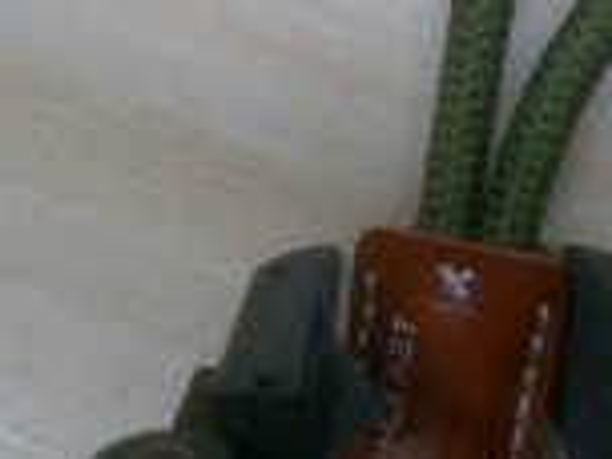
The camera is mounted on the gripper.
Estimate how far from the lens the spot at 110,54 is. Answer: Roughly 11.9 centimeters
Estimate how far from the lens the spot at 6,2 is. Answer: Roughly 12.1 centimeters
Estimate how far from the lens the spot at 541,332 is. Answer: Roughly 9.0 centimeters
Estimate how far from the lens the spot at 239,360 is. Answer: Roughly 7.6 centimeters
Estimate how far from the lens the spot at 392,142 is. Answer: Roughly 11.4 centimeters
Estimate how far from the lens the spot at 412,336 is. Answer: Roughly 9.6 centimeters
